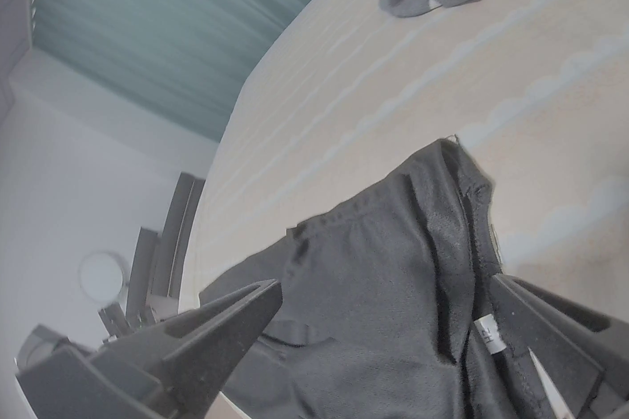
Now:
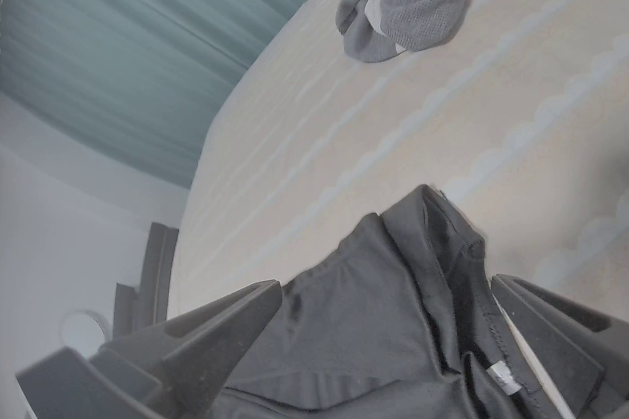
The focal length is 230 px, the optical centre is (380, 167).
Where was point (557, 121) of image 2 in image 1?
[582, 76]
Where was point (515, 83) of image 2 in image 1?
[544, 38]
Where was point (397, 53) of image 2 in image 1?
[431, 8]
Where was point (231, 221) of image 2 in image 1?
[255, 166]
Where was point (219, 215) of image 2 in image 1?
[245, 161]
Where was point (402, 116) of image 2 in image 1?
[428, 65]
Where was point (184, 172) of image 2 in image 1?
[217, 127]
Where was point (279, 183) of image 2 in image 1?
[303, 129]
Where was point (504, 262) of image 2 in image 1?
[511, 209]
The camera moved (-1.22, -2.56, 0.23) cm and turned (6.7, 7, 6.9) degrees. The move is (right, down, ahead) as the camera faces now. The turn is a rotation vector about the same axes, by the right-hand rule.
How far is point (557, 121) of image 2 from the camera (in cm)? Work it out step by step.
Match in image 1: (582, 76)
Lens distortion: too large to triangulate
Estimated depth ~ 12.6 cm
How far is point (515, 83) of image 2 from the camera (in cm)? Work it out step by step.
Match in image 1: (544, 38)
Lens distortion: too large to triangulate
Estimated depth ~ 15.3 cm
